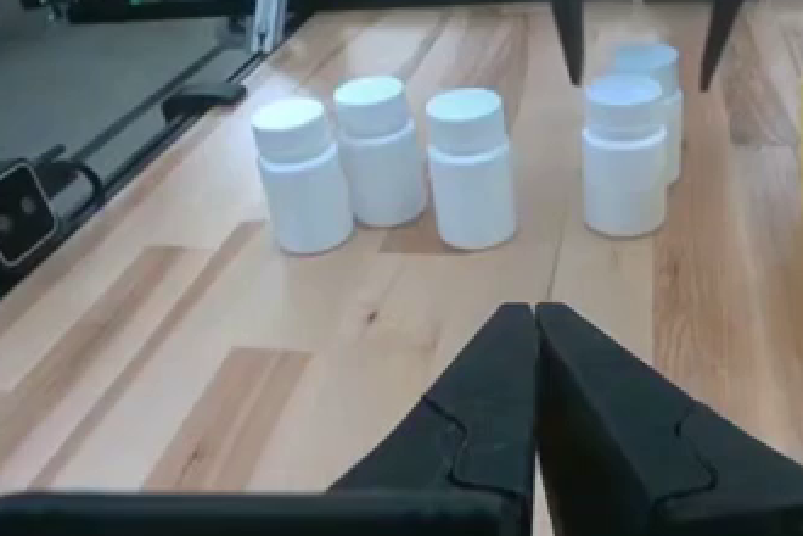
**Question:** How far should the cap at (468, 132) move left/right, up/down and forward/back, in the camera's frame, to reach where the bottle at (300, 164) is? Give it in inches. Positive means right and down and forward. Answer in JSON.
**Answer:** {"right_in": -3, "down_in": 1, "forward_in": 1}

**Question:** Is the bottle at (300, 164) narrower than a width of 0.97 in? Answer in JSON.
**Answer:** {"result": false}

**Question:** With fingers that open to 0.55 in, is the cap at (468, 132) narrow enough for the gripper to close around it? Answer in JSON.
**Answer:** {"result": false}

